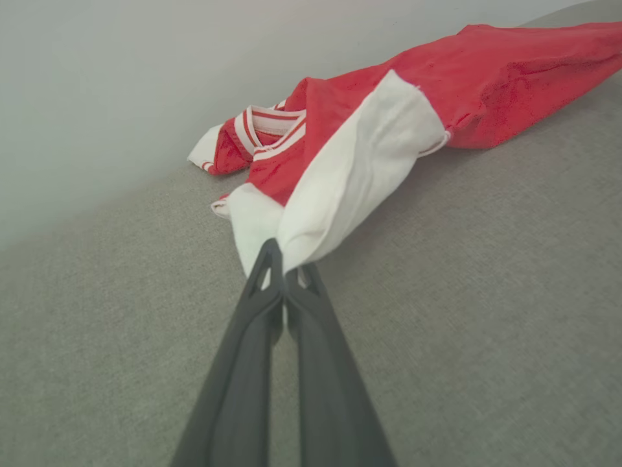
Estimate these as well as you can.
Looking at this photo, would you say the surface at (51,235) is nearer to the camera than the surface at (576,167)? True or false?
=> False
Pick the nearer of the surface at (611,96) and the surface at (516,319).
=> The surface at (516,319)
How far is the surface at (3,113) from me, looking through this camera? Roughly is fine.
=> Approx. 36 centimetres
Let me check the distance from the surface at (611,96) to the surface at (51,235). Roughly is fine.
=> Approx. 54 centimetres
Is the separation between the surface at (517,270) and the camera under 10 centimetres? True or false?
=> False
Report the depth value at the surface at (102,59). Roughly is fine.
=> Approx. 37 centimetres
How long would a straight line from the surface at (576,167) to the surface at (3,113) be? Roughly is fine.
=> Approx. 60 centimetres
